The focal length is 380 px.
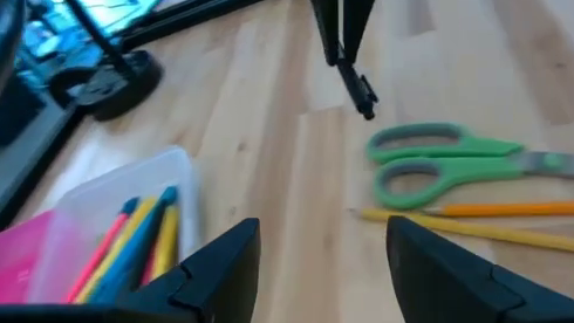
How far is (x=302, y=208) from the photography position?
283 mm

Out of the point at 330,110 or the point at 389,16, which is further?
the point at 389,16

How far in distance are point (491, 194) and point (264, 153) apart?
7.37 inches

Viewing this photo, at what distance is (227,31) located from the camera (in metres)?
0.565

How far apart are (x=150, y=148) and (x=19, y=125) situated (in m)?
3.168

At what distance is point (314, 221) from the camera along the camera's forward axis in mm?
271

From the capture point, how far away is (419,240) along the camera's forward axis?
0.087m

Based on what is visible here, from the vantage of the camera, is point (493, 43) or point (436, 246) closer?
point (436, 246)

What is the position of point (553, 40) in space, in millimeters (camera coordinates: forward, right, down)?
(297, 211, -96)

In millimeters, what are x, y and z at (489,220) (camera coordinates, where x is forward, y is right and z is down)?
(221, 119, 35)

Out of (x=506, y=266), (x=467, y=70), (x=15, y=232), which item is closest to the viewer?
(x=506, y=266)

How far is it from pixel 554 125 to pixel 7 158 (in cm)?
334.2

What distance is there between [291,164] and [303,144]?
23 mm

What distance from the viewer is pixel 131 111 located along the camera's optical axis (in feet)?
1.680

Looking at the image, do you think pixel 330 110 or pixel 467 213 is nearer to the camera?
pixel 467 213

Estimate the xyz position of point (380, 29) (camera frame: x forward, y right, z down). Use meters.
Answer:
(0.406, 0.099, -0.140)

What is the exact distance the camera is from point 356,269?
0.234 m

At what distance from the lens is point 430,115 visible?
0.968 feet

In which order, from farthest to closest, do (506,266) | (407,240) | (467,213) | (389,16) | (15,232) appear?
(389,16)
(15,232)
(467,213)
(506,266)
(407,240)

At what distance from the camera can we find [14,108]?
9.610 feet

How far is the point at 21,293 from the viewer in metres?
0.340

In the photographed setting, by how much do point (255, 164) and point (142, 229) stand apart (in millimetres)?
109

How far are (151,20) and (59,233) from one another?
0.478 m
